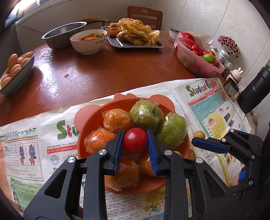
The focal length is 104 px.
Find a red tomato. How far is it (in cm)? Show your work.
Pixel: (135, 140)
Endpoints: (135, 127), (135, 154)
Size in pixels = 154 − 127 = 27 px
True size ≈ 2.9 cm
Distance from the camera = focal length × true size ÷ size in pixels = 104 × 2.9 ÷ 27 = 11.2 cm
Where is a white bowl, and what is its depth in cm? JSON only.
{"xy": [89, 42], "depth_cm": 20.5}
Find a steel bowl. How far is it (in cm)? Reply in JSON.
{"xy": [62, 36], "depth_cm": 21.1}
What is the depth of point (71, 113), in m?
0.149
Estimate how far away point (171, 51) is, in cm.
35.7
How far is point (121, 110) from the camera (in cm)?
13.6
